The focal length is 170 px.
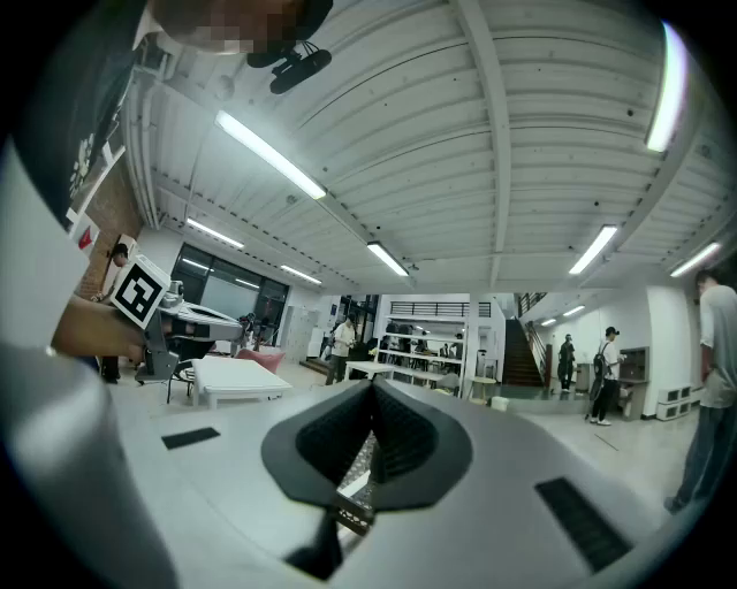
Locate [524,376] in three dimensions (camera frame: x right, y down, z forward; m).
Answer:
(4.449, 2.361, 3.866)

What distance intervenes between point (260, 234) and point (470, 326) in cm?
479.4

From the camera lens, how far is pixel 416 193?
1789 millimetres

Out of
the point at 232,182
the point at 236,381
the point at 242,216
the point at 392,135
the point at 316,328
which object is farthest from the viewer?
the point at 316,328

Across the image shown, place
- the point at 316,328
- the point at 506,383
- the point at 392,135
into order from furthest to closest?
the point at 316,328, the point at 506,383, the point at 392,135

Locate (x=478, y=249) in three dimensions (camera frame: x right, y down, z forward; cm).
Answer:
(175.1, -78.7, 257.7)

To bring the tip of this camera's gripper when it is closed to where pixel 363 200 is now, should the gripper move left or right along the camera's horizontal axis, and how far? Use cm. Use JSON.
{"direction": "left", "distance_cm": 11.2}

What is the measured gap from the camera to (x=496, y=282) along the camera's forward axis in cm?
345.5

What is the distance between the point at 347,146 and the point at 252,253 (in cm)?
413.2

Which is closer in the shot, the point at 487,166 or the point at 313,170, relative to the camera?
the point at 487,166

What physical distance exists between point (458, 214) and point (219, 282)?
5.791 m

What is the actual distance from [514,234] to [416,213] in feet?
4.752

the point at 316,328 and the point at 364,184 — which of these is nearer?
the point at 364,184

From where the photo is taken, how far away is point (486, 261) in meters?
2.888

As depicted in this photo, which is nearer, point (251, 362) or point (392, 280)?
point (251, 362)

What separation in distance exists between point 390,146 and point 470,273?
302.4 cm

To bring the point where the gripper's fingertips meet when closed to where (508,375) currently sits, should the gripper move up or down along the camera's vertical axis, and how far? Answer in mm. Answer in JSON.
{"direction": "down", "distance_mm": 2317}

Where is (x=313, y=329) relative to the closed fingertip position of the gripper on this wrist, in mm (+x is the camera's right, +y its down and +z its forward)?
(-2046, 1106, 5724)

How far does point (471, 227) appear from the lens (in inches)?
83.92

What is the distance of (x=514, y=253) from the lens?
2.082 metres

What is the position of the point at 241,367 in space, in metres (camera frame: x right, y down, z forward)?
(-1.155, 0.626, 1.253)

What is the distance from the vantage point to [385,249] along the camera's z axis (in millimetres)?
2468

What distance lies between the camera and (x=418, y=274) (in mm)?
3992

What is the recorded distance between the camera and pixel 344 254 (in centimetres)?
358.9

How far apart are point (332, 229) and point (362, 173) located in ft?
4.152

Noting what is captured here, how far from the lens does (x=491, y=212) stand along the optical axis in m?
1.771

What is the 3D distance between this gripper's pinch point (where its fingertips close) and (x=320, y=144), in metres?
1.983
